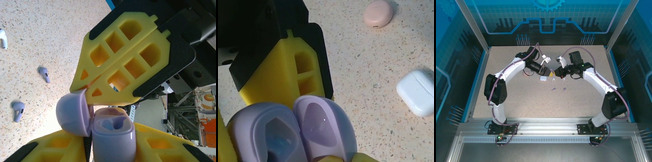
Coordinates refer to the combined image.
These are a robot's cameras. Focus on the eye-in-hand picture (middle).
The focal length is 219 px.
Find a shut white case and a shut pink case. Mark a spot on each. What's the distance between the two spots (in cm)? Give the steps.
Shut white case: pixel (421, 92), depth ≈ 26.9 cm
Shut pink case: pixel (377, 13), depth ≈ 34.8 cm
Difference in the image plane ≈ 13.1 cm
Depth difference = 34.8 − 26.9 = 7.9 cm
Straight-line distance = √(difference in the image plane² + depth difference²) = √(13.1² + 7.9²) = 15.3 cm
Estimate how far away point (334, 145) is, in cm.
8.7
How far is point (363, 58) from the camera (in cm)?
35.2
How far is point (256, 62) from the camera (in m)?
0.109
